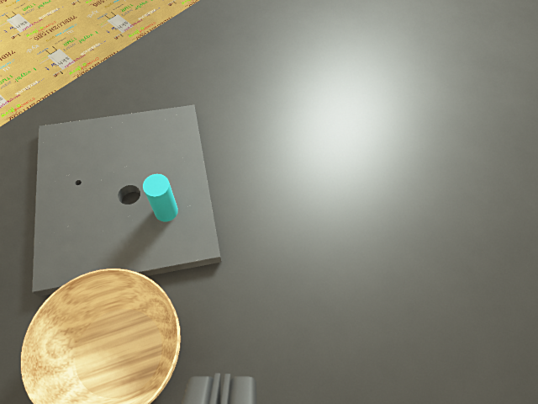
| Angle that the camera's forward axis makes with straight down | 28° |
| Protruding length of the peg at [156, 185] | 0.054 meters |
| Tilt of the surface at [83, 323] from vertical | 43° |
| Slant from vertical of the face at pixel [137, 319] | 90° |
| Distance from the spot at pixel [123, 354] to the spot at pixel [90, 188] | 0.172 meters |
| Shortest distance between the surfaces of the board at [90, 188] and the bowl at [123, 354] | 0.017 meters |
